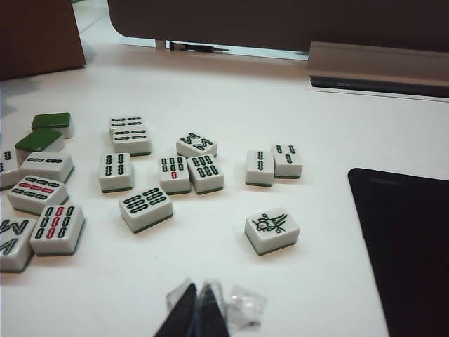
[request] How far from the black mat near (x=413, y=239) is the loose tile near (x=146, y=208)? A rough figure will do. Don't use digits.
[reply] Twenty-seven centimetres.
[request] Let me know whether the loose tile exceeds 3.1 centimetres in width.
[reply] Yes.
